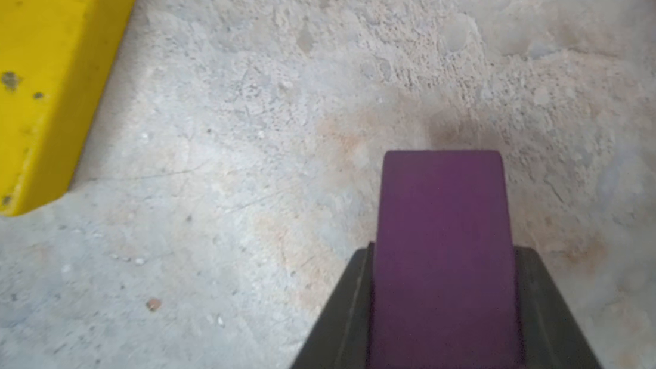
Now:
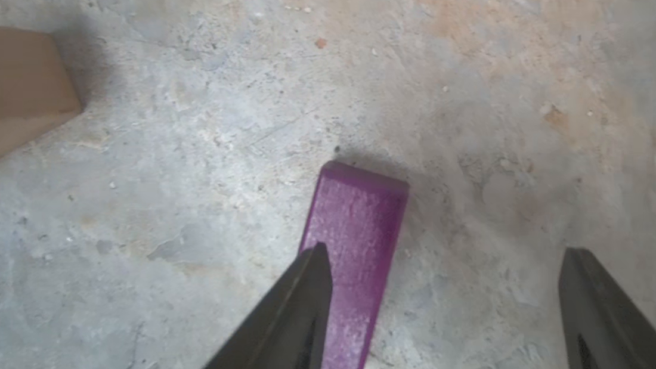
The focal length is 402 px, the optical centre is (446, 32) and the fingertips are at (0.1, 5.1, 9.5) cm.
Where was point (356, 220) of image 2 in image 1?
out of view
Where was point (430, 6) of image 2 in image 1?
[297, 270]
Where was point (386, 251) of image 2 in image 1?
out of view
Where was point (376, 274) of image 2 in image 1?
out of view
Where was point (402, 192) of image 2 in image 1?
out of view
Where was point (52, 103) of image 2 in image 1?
out of view
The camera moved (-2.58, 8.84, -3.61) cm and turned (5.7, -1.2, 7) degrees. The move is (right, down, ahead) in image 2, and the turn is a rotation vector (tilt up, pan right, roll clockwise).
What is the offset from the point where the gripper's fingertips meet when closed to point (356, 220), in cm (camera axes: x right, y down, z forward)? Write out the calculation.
Match in image 1: out of view, so can't triangulate
Estimated depth ≈ 12.3 cm
Right of the camera ≈ -2.7 cm
Down from the camera ≈ 5.4 cm
Offset = (right, down, depth) − fingertips = (-2.7, 5.4, 12.3) − (0.1, 5.1, 9.5) = (-2.8, 0.3, 2.8) cm
Between the fingers? no
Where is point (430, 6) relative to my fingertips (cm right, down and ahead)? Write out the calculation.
Match in image 1: (297, 270)
Lens distortion: small
With the camera's turn undone = (297, 270) rotated by (-5.7, 1.2, -7) degrees = (331, 343)
Shift in y = 343 − 6 = 337 px
Pixels from centre = 343 − 32 = 311 px
Depth = (focal length × move down − pixels from centre × move ahead) ÷ shift = (402 × 8.84 − 311 × (-3.61)) ÷ 337 = (3553.68 − (-1122.71)) ÷ 337 = 4676.39 ÷ 337 = 13.9 cm
Right of the camera = (x − centre x) × depth ÷ focal length = (430 − 446) × 13.9 ÷ 402 = -0.6 cm
Down from the camera = (y − centre y) × depth ÷ focal length = (6 − 32) × 13.9 ÷ 402 = -0.9 cm
Offset = (right, down, depth) − fingertips = (-0.6, -0.9, 13.9) − (0.1, 5.1, 9.5) = (-0.7, -6.0, 4.4) cm
Between the fingers? no
